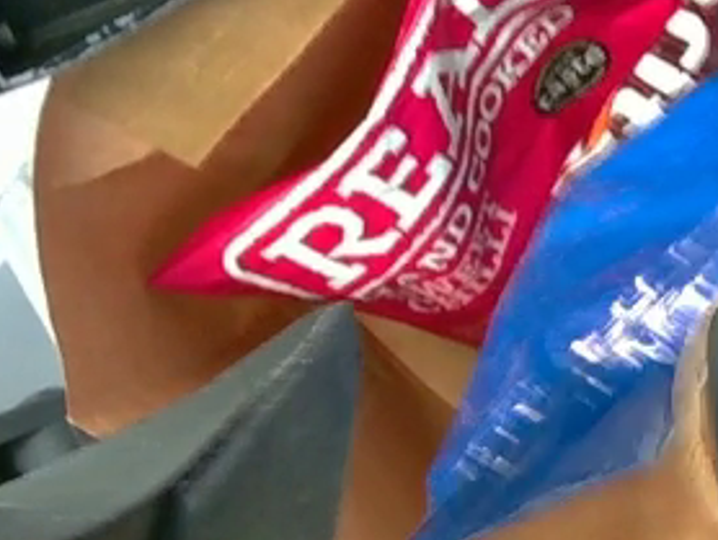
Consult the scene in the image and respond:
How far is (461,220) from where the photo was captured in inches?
12.89

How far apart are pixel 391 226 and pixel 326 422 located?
18.1cm

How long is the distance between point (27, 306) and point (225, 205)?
0.45m

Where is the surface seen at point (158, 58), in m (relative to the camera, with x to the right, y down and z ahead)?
(-0.047, -0.051, 0.251)

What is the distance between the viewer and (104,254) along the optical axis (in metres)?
0.28

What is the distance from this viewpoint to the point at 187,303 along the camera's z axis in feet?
1.01

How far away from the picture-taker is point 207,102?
0.858ft

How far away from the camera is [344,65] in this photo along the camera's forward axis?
0.28 meters

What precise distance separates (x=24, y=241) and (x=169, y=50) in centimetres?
49.7

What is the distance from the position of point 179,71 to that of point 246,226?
5.0 cm

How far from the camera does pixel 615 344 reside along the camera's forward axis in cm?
19.8

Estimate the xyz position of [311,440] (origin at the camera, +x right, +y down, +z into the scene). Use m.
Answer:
(-0.005, 0.020, 0.123)

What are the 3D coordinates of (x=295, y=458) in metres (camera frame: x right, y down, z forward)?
(-0.007, 0.021, 0.116)

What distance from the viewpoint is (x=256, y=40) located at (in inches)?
10.04

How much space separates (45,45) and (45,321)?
48.4 centimetres

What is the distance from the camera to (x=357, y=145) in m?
0.28

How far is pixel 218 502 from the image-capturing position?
0.294 ft
